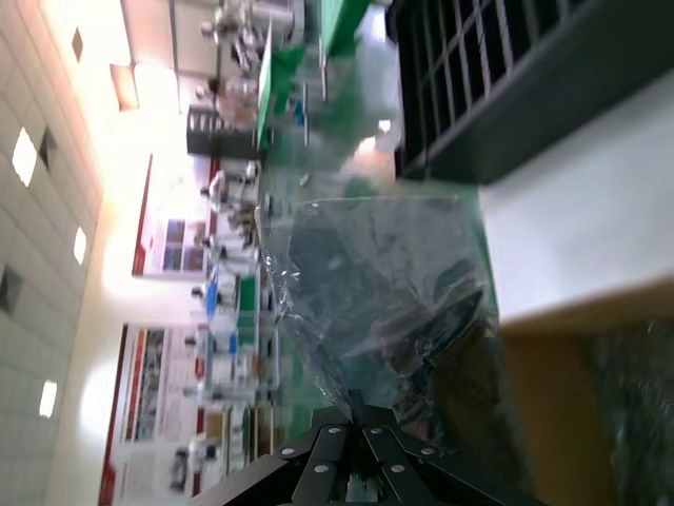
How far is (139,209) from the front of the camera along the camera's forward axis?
7583mm

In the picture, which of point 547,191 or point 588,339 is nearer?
point 588,339

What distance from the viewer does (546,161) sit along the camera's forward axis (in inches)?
22.38

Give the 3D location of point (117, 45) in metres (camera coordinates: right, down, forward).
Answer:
(-3.752, -3.548, 7.078)

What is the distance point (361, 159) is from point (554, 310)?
3334 mm

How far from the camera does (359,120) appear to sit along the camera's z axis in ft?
12.112

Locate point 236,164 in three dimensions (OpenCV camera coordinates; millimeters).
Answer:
(-1898, -1669, 8027)

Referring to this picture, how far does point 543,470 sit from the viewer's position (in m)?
0.399

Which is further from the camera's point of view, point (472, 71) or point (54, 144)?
point (54, 144)

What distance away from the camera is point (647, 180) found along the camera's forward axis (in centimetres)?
43.3

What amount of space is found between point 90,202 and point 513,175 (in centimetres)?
783.7

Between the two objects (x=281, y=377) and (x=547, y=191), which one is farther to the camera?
(x=281, y=377)

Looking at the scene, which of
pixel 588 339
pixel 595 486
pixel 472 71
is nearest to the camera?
pixel 595 486

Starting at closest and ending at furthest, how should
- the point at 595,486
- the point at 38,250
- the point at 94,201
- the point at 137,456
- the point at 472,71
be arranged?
the point at 595,486, the point at 472,71, the point at 38,250, the point at 137,456, the point at 94,201

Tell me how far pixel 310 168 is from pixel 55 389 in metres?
5.064

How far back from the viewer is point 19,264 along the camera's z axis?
5.003 meters

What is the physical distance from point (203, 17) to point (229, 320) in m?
5.029

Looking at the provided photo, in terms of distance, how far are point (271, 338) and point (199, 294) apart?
1442mm

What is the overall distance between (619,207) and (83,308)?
314.15 inches

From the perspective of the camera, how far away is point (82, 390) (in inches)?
257.80

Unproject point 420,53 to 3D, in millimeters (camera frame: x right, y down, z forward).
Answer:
(141, -323, 672)

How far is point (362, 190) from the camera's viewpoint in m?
3.489

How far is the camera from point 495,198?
66.4 centimetres
